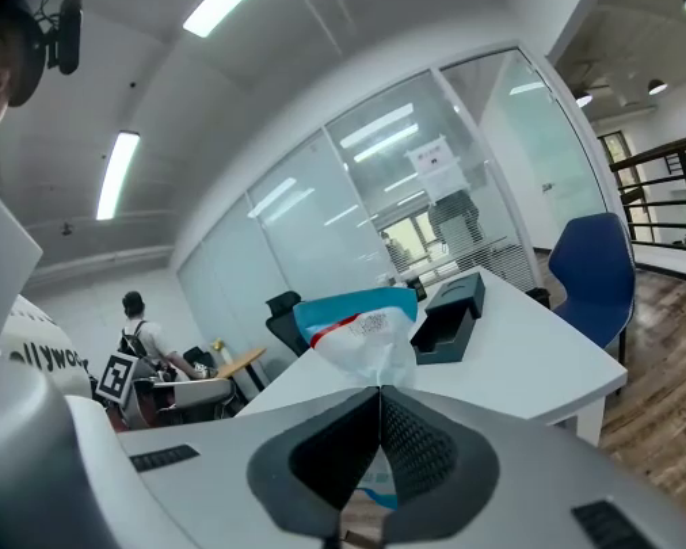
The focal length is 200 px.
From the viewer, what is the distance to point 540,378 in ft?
0.627

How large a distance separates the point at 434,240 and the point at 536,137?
125.5 cm

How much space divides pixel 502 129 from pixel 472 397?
2058 mm

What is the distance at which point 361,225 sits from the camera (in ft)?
5.664

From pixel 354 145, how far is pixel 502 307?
1.734 m

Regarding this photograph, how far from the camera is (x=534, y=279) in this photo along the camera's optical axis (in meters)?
1.197

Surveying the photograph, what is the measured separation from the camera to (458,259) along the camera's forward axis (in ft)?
4.764

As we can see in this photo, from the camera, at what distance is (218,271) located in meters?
2.602

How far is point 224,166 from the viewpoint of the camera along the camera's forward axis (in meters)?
2.263

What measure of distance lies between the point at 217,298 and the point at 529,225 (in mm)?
3749

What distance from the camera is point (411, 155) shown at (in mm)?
1458

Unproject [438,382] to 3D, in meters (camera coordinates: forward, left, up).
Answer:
(0.327, -0.174, -0.206)

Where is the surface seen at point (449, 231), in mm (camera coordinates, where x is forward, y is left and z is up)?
(1447, -821, 350)

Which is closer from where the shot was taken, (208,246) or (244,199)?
(244,199)

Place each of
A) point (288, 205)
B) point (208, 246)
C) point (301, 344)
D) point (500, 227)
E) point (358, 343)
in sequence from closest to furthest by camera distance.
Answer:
1. point (358, 343)
2. point (500, 227)
3. point (301, 344)
4. point (288, 205)
5. point (208, 246)

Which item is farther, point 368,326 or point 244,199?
point 244,199

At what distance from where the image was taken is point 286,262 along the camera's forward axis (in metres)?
2.105

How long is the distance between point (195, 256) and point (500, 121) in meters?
3.929

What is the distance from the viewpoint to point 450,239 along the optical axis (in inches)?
57.18

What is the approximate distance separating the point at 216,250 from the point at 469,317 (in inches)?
115.36

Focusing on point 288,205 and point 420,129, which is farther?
point 288,205

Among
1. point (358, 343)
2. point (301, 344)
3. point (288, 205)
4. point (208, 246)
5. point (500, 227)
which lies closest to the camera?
point (358, 343)

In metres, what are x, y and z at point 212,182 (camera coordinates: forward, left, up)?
(2.390, 1.709, 1.176)
